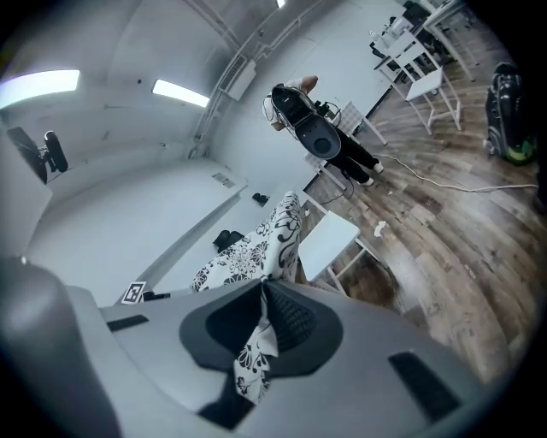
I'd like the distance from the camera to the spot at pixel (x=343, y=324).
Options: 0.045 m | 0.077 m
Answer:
0.045 m
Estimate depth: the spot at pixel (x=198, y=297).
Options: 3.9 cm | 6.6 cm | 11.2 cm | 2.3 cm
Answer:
6.6 cm
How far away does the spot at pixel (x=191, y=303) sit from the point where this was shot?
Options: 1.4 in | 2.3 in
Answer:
2.3 in
